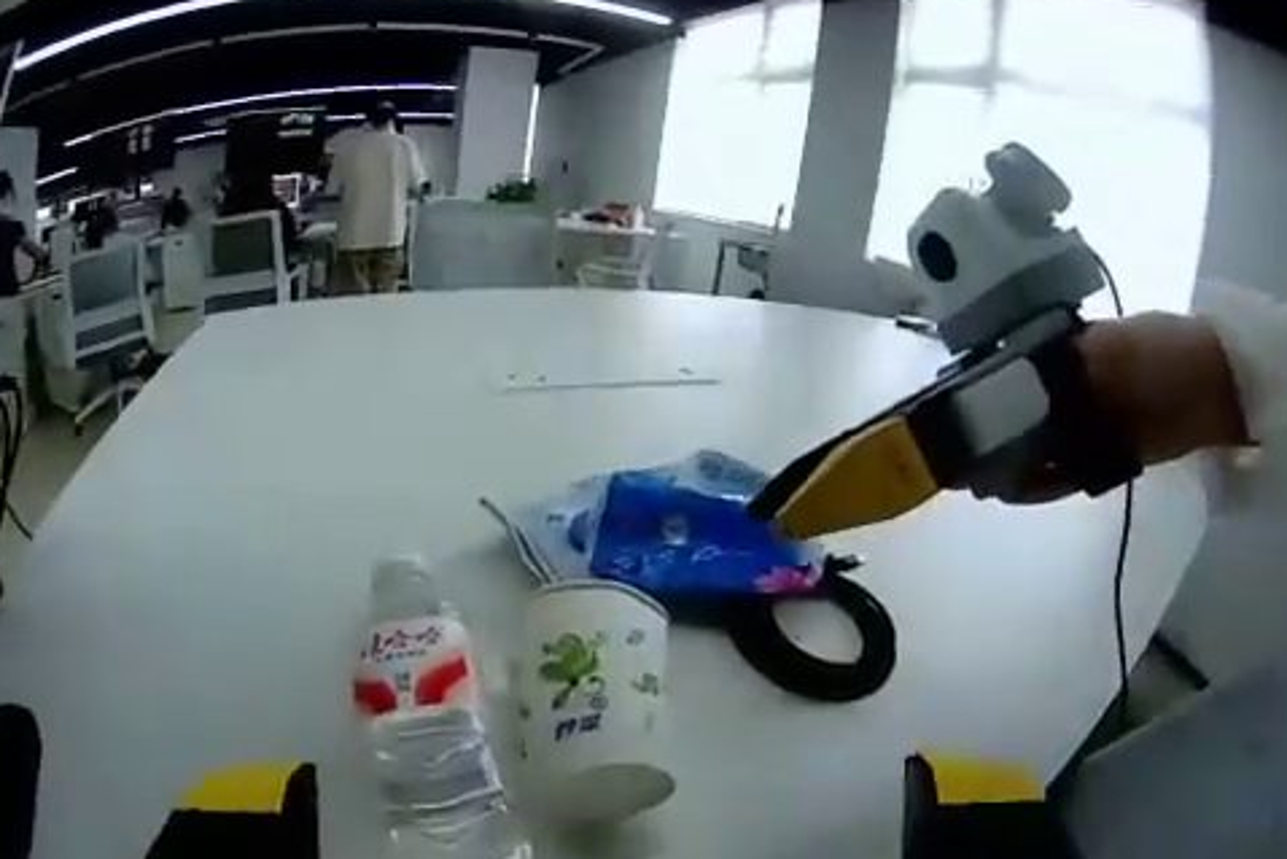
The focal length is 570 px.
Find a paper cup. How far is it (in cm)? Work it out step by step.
Location: (588, 671)
Endpoints: (519, 705), (664, 698)
Size in the image = √((664 - 519)² + (705 - 698)²) = 145 px
Physical size ≈ 5.4 cm
Distance from the camera = focal length × physical size / size in the image = 570 × 5.4 / 145 = 21.2 cm
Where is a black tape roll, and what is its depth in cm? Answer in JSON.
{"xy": [768, 650], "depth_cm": 28.8}
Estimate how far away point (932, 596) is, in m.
0.358
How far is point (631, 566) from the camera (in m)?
0.314
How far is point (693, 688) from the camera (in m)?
0.274
